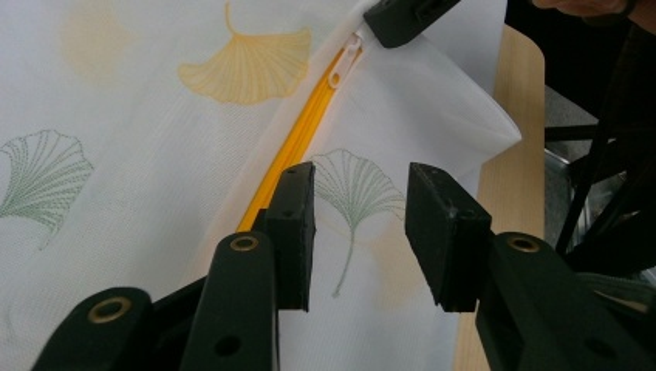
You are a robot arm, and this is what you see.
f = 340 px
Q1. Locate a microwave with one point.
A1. I'd need a view that shows the microwave, and this one doesn't.

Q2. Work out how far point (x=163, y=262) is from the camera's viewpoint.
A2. 13.4 cm

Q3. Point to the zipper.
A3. (x=300, y=130)

